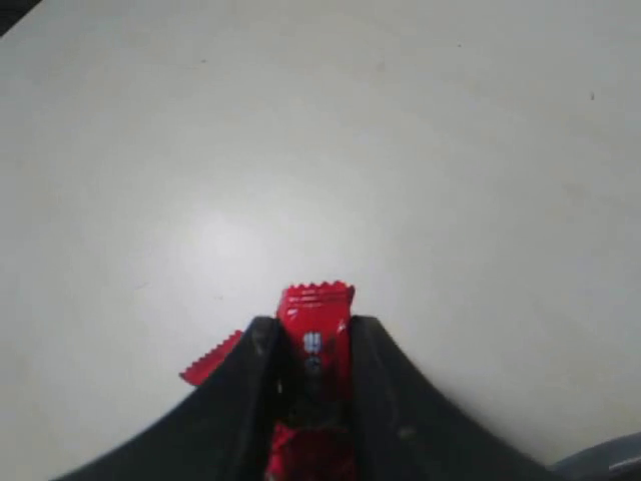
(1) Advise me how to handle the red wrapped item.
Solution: Grip it gently to avoid crushing it.
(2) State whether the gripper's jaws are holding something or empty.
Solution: The jaws are holding something.
(3) What is the distance between the spot at pixel (x=497, y=49) and the red candy @ (x=315, y=336), measured point to point?
Solution: 9.5 inches
(4) Which one is closer up, the red candy @ (x=315, y=336) or the spot at pixel (x=185, y=192)?
Solution: The closer one is the red candy @ (x=315, y=336).
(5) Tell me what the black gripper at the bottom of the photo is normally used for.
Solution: It is used for grasping and moving objects.
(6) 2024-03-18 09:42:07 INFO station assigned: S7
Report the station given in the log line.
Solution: The assigned station is S7.
